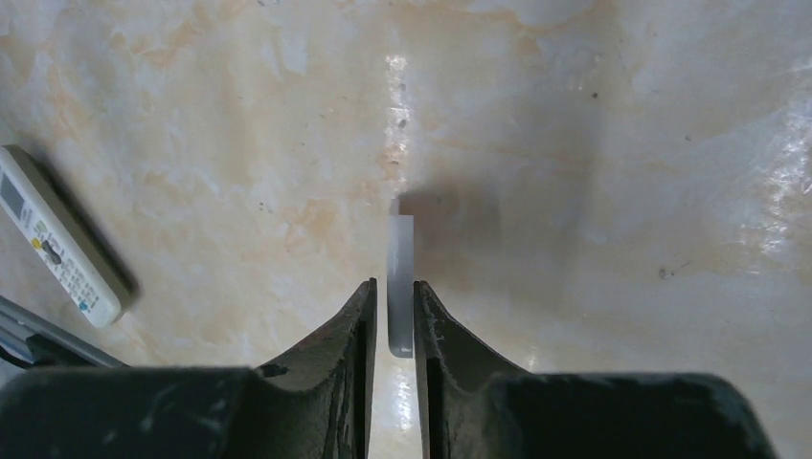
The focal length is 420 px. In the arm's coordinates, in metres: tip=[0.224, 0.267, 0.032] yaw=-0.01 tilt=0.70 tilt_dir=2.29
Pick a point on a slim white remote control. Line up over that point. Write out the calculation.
Slim white remote control: at (75, 260)
Spot straight below the gripper: (419, 269)
Offset right in the image: about -0.237 m
Offset up in the image: about -0.041 m, after correcting for the viewing angle (in raw pixels, the point is above the landing spot)
Image right, in the arm's axes = (cos(yaw), sin(yaw)) = (cos(-0.01), sin(-0.01)) = (1.000, -0.010)
Image up, in the arm's axes = (-sin(yaw), cos(yaw)) = (0.010, 1.000)
Move = offset right * image right + offset up * image up = -0.237 * (1.000, -0.010) + (-0.041) * (0.010, 1.000) = (-0.237, -0.039) m
Goal = tip + move = (0.224, 0.267) + (-0.237, -0.039) = (-0.013, 0.228) m
Length of the move = sqrt((-0.237)^2 + (-0.039)^2) = 0.240 m
Lined up before the move (within 0.02 m)? 0.240 >= 0.02, so no
